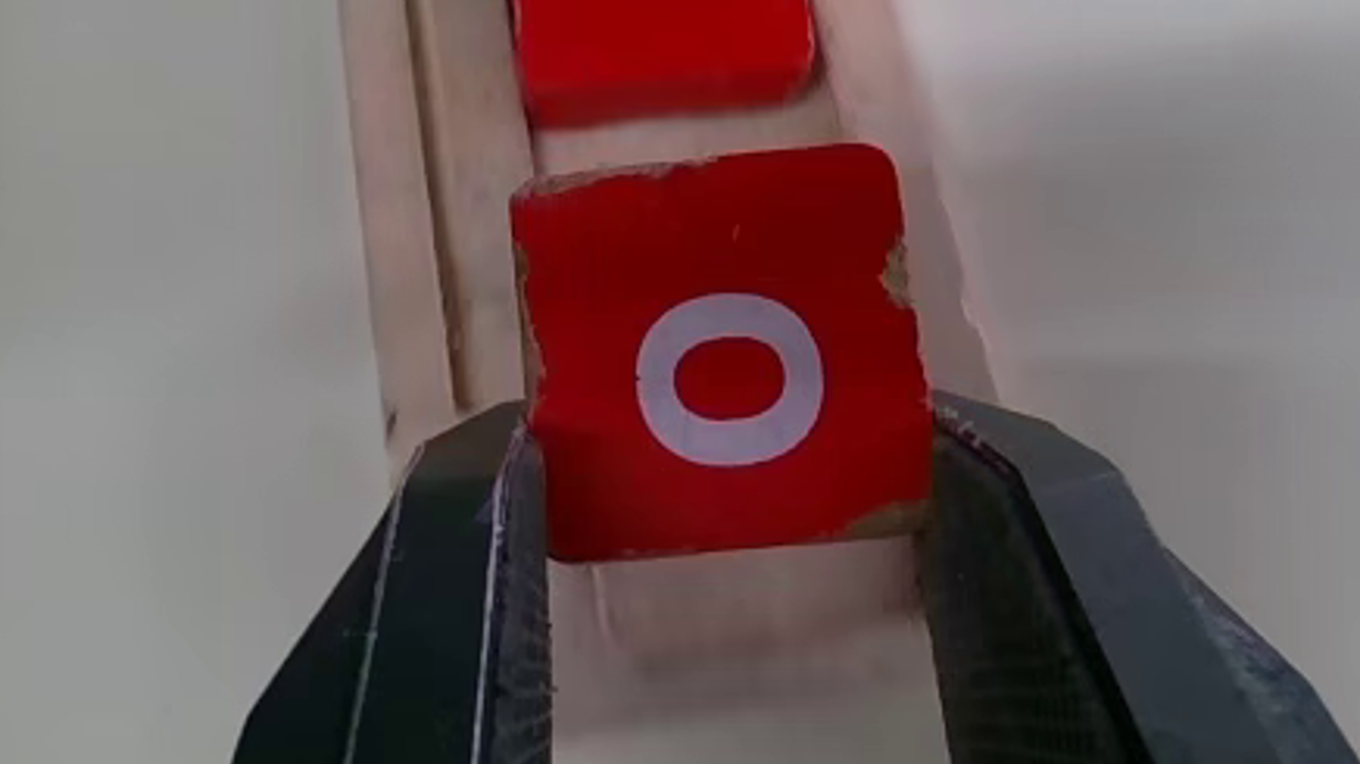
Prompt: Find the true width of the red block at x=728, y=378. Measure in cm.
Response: 3.0

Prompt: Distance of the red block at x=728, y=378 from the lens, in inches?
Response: 3.7

